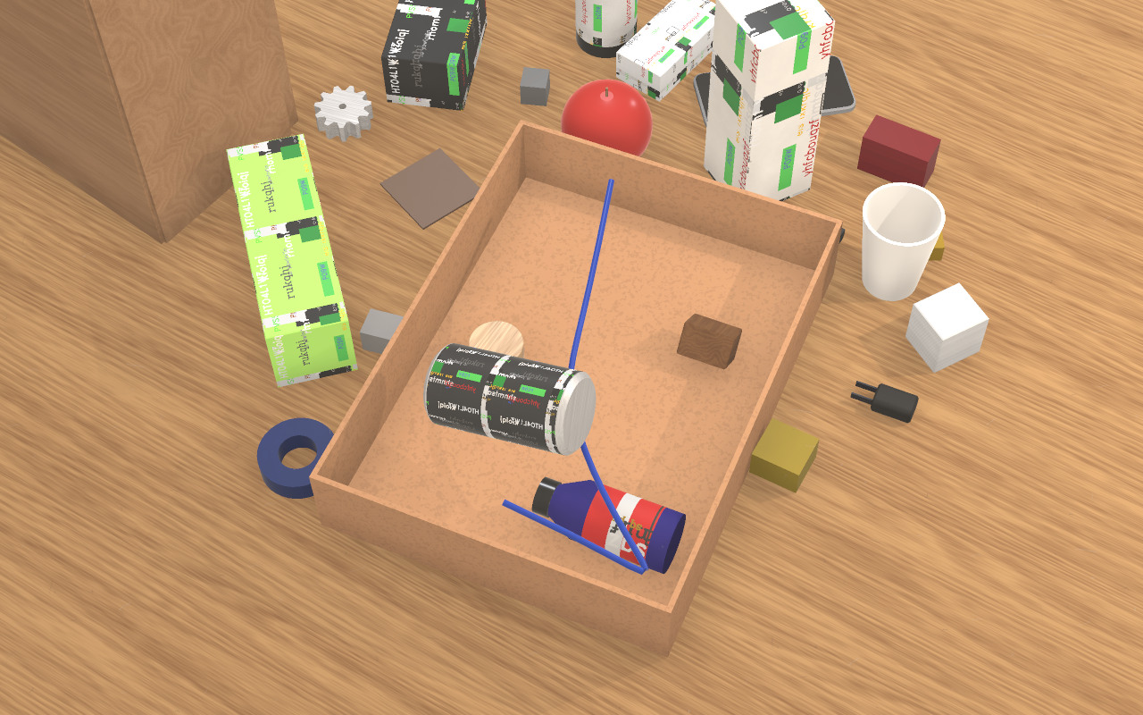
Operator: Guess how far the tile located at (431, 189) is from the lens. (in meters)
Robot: 1.64 meters.
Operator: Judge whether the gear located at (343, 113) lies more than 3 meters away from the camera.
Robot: No.
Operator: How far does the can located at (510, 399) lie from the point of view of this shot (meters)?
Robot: 1.37 meters.
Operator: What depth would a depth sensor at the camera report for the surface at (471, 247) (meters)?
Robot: 1.56 meters.
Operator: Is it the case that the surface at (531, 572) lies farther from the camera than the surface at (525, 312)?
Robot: No.
